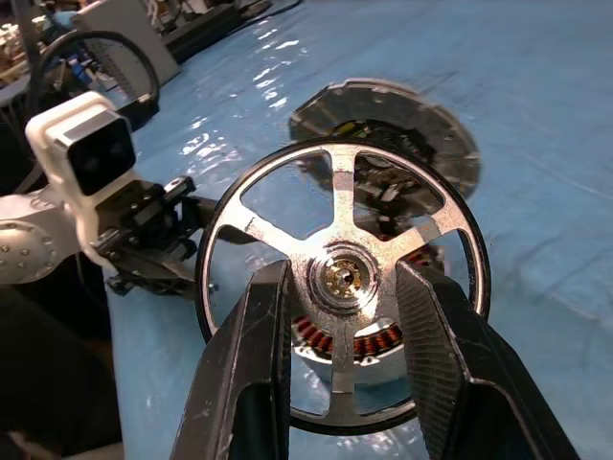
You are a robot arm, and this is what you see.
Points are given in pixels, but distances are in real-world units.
1. Quick check: how far is the point at (124, 360) from the point at (322, 44)? Answer in a sentence.
Measured in 3D, the distance from the point at (124, 360) to the point at (322, 44) is 52.6 cm.
2. which one closer to camera, the point at (495, 98) or the point at (410, 92)? Answer in a sentence.
Weighing the point at (495, 98) against the point at (410, 92) for camera distance, the nearer is the point at (410, 92).
3. How far is the point at (307, 67) to the point at (495, 98)? Answer in a sentence.
distance from the point at (307, 67) to the point at (495, 98) is roughly 29.8 cm
4. Please tell me the depth of the point at (543, 155) as seen from the camera. Answer in a sentence.
The camera sees the point at (543, 155) at a depth of 25.8 cm.
5. Could you estimate how far the point at (322, 44) is from the camera? Answer in a sentence.
The point at (322, 44) appears at a camera distance of 59.2 cm.
6. How far away from the viewer does the point at (124, 360) sit? Answer in a sentence.
From where the picture was taken, the point at (124, 360) is about 27.4 cm away.
